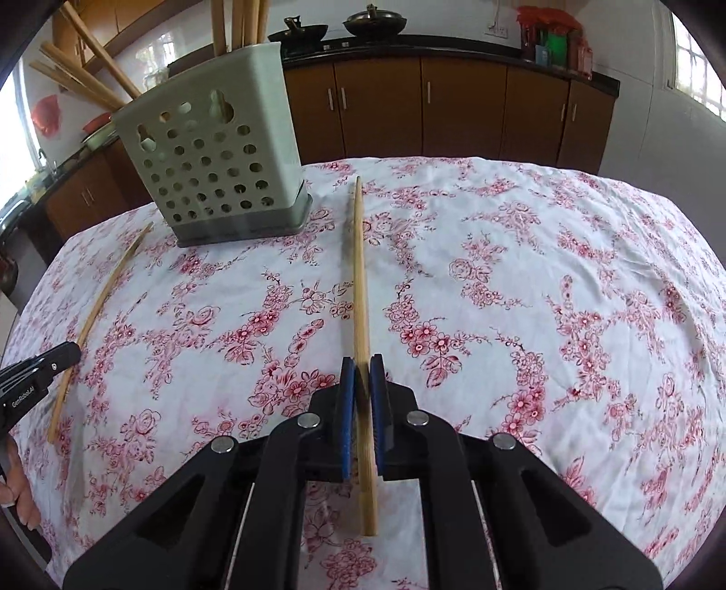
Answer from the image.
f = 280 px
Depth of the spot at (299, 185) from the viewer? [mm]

192 millimeters

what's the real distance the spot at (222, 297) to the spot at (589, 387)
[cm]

21.4 centimeters

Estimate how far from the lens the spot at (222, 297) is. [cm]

16.0 centimeters

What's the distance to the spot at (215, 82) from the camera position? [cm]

10.3 centimeters

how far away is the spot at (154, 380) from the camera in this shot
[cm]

12.3 centimeters

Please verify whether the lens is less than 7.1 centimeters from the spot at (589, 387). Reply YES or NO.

NO

